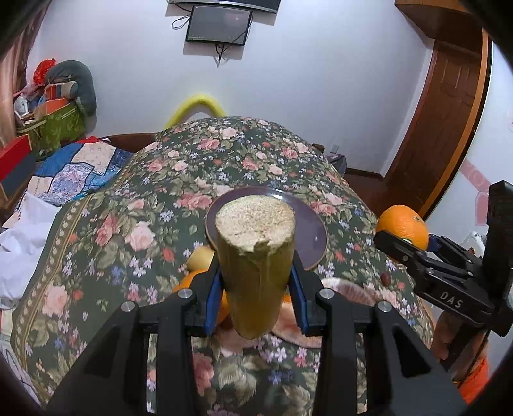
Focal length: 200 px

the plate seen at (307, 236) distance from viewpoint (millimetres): 311
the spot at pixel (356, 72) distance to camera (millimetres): 1243
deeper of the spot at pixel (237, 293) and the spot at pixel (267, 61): spot at pixel (267, 61)
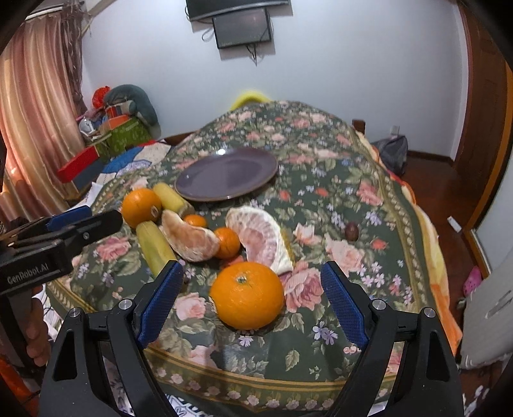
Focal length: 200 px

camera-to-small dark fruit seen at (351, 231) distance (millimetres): 237
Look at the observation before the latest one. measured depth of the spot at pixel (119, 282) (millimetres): 174
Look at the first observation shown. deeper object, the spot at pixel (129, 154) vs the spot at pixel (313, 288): spot at pixel (129, 154)
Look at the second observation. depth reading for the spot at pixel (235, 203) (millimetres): 300
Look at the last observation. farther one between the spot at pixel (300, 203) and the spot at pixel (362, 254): spot at pixel (300, 203)
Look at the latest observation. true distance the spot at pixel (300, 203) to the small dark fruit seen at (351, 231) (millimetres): 84
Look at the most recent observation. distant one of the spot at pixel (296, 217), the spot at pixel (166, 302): spot at pixel (296, 217)
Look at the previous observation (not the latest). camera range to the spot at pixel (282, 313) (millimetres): 175
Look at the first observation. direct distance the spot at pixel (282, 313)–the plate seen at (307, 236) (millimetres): 158
